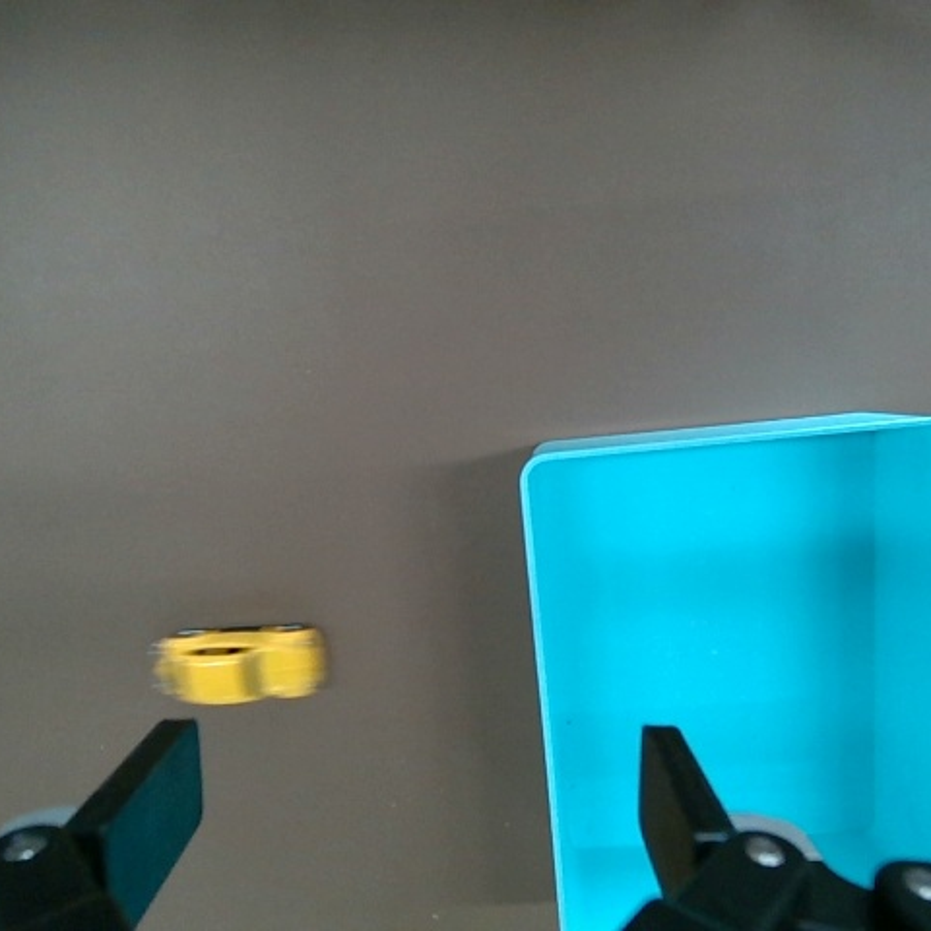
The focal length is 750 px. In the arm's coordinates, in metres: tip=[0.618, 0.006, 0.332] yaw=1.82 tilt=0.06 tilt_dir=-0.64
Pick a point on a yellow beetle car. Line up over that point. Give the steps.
Yellow beetle car: at (241, 666)
Going straight down, the gripper lands at: (478, 482)
Gap right in the image ≈ -0.158 m
Gap up in the image ≈ -0.121 m
Image right, in the arm's axes = (cos(yaw), sin(yaw)) = (cos(1.82), sin(1.82)) = (-0.247, 0.969)
Image up, in the arm's axes = (-sin(yaw), cos(yaw)) = (-0.969, -0.247)
Move = gap right × image right + gap up × image up = -0.158 × (-0.247, 0.969) + (-0.121) × (-0.969, -0.247) = (0.156, -0.123) m
New position = tip + move = (0.618, 0.006) + (0.156, -0.123) = (0.774, -0.117) m
Length of the move = √(0.156² + (-0.123)²) = 0.199 m
Already lined up (within 0.02 m)? 0.199 ≥ 0.02, so no
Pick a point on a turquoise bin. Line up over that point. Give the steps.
Turquoise bin: at (753, 642)
Going straight down, the gripper lands at: (478, 482)
Gap right in the image ≈ 0.185 m
Gap up in the image ≈ -0.110 m
Image right, in the arm's axes = (cos(yaw), sin(yaw)) = (cos(1.82), sin(1.82)) = (-0.247, 0.969)
Image up, in the arm's axes = (-sin(yaw), cos(yaw)) = (-0.969, -0.247)
Move = gap right × image right + gap up × image up = 0.185 × (-0.247, 0.969) + (-0.110) × (-0.969, -0.247) = (0.061, 0.206) m
New position = tip + move = (0.618, 0.006) + (0.061, 0.206) = (0.679, 0.212) m
Length of the move = √(0.061² + 0.206²) = 0.215 m
Already lined up (within 0.02 m)? 0.215 ≥ 0.02, so no
